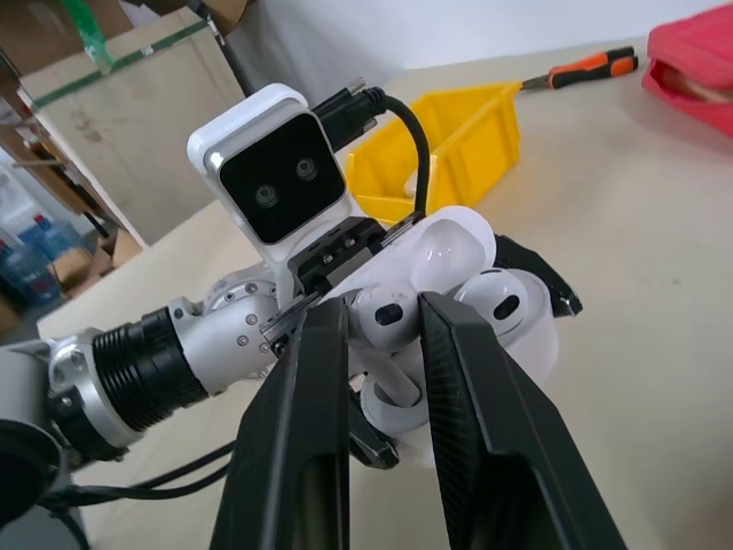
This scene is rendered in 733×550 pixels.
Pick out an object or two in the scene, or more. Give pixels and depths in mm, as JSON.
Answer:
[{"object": "earbuds", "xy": [384, 321], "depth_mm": 98}]

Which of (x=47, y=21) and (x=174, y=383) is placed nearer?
(x=174, y=383)

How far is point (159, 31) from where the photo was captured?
937mm

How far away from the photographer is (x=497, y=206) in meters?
0.467

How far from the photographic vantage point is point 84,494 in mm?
260

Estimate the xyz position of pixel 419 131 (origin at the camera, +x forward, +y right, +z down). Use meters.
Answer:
(0.214, 0.029, -0.068)

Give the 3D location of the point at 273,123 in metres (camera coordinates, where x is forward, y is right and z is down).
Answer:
(0.164, -0.031, -0.055)

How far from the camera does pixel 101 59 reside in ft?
2.900

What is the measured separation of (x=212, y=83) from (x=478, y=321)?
1097 mm

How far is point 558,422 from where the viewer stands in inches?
2.47

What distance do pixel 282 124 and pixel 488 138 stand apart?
0.330 metres

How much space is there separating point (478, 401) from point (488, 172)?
1.401 feet

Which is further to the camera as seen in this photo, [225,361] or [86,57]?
[86,57]

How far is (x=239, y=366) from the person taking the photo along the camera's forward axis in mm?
241

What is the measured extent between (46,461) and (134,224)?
2.848 feet

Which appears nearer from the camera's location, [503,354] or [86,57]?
[503,354]

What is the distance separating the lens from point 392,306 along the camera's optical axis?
98 millimetres

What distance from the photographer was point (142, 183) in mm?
974
